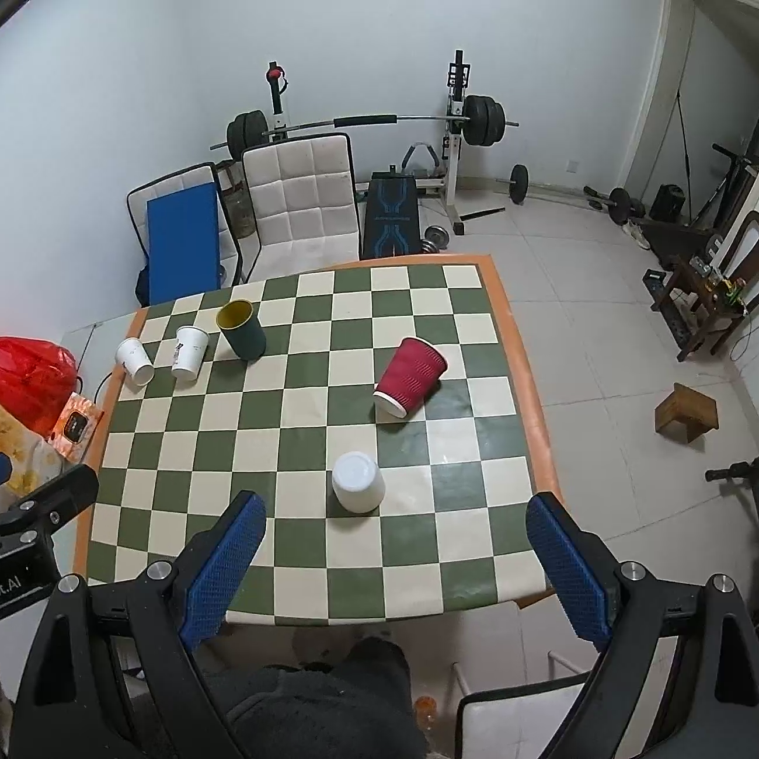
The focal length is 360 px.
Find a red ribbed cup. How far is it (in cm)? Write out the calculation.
Location: (410, 378)
Edges: (385, 368), (431, 394)
Size in pixels = √((431 − 385)² + (394 − 368)²) = 53 px
Real size ≈ 8.1 cm
Distance = focal length × real size ÷ size in pixels = 360 × 8.1 ÷ 53 = 55.0 cm
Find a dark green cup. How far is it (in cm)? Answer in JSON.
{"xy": [241, 328], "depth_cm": 55.6}
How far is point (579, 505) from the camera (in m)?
1.18
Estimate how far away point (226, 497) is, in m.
0.51
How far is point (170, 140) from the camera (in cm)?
115.0
